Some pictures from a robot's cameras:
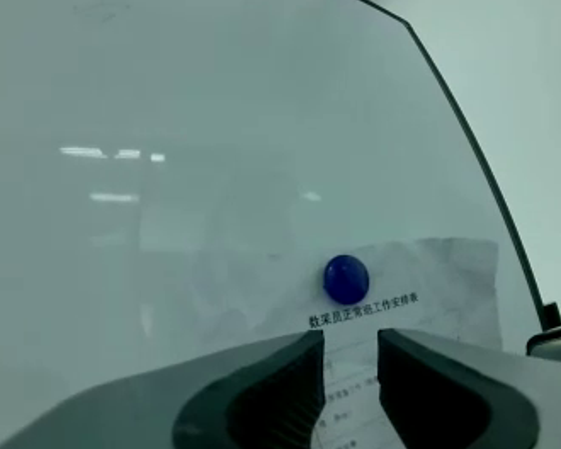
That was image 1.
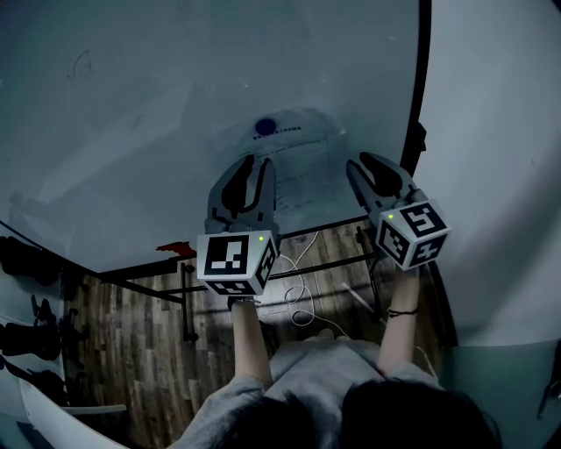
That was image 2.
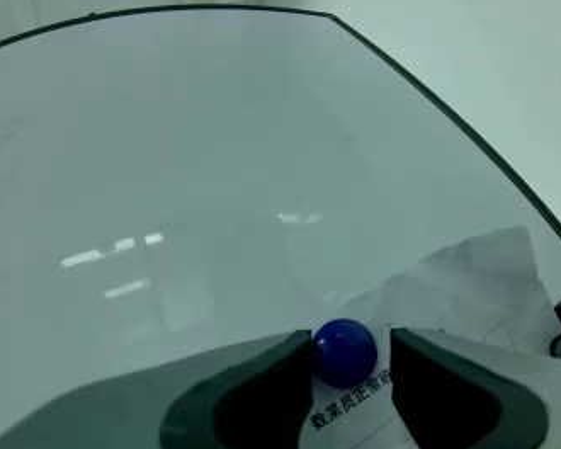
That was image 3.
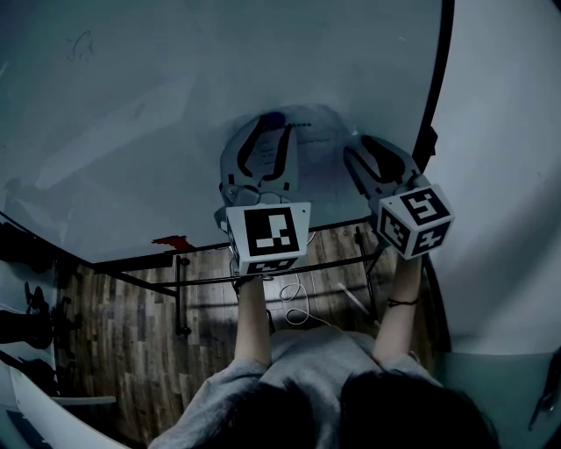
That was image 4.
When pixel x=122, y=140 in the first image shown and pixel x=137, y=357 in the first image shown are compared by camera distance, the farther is pixel x=122, y=140 in the first image shown.
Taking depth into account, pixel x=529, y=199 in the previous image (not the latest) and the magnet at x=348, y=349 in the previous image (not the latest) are 25.6 centimeters apart.
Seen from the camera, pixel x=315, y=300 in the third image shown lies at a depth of 12.3 centimeters.
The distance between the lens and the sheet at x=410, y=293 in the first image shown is 15.8 centimeters.
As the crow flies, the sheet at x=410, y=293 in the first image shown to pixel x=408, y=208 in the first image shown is 7.4 centimeters.
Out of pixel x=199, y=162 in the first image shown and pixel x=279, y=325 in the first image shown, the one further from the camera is pixel x=199, y=162 in the first image shown.
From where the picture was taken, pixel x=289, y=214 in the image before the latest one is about 14.9 centimeters away.
